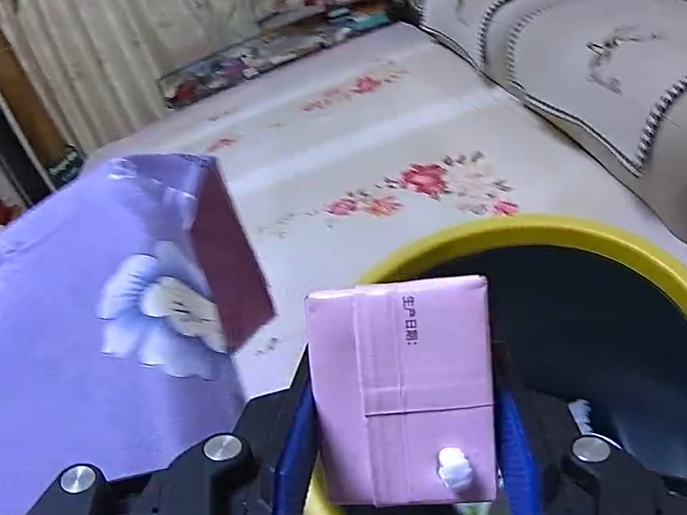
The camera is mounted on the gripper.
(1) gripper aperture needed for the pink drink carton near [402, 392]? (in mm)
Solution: approximately 37 millimeters
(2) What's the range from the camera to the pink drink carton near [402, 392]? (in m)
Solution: approximately 0.097 meters
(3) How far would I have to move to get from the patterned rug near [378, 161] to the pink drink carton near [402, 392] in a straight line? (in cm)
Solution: approximately 125.4 centimeters
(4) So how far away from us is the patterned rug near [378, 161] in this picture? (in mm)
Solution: approximately 1326 millimeters
